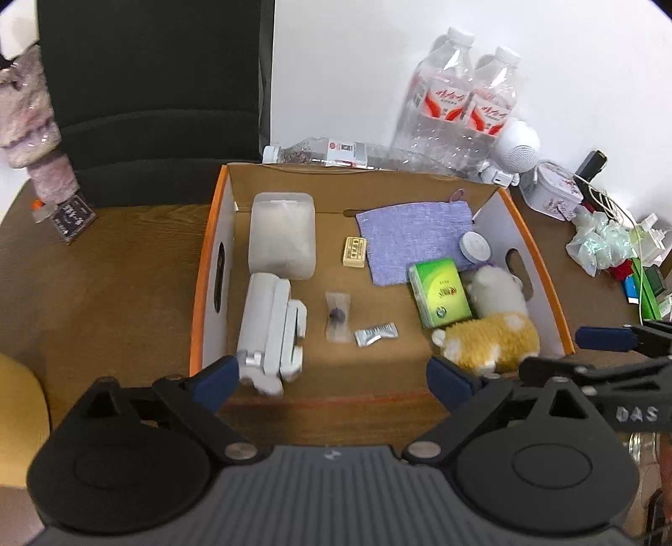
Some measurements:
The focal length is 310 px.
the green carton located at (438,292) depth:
0.295m
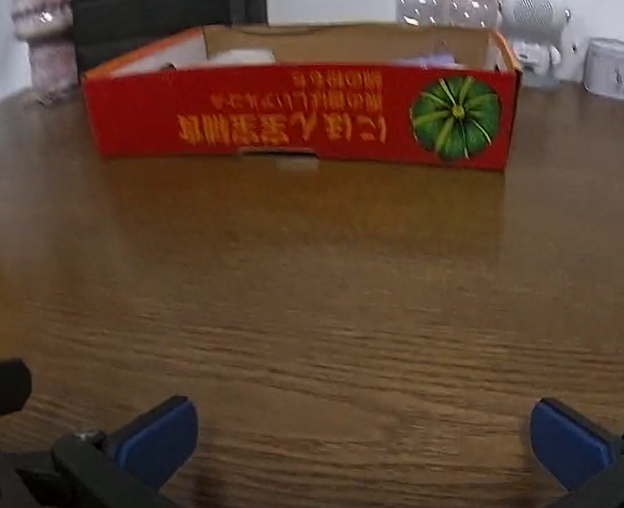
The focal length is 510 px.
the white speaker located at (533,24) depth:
0.512m
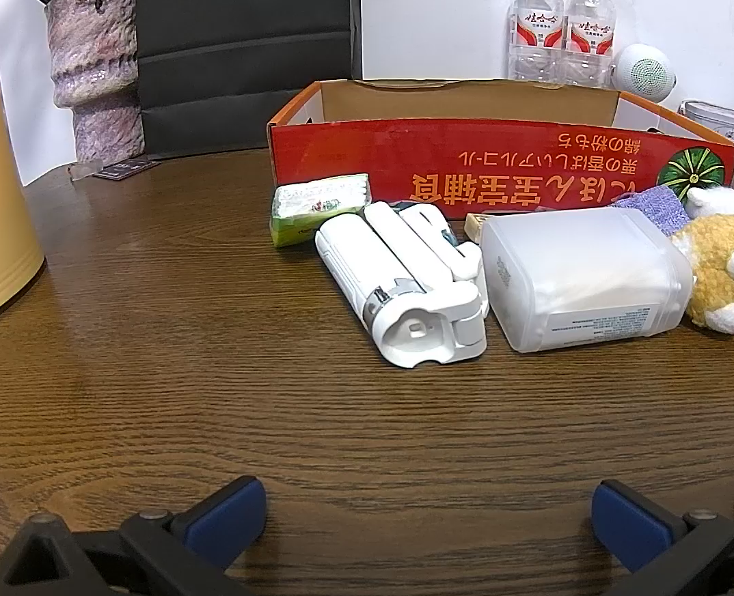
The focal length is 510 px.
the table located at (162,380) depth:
0.211m
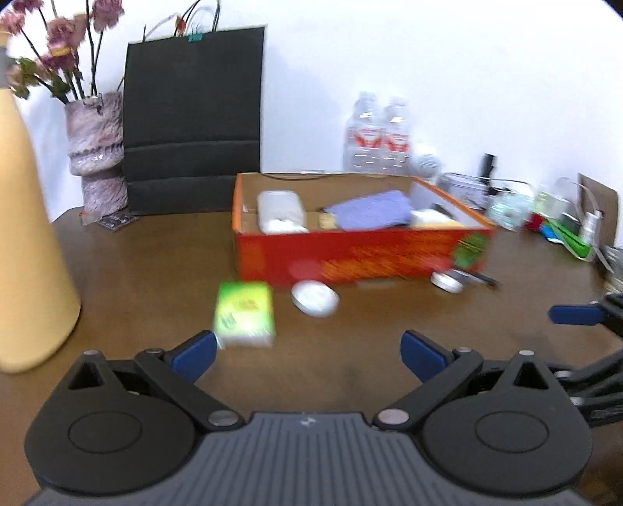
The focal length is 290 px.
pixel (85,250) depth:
0.356m
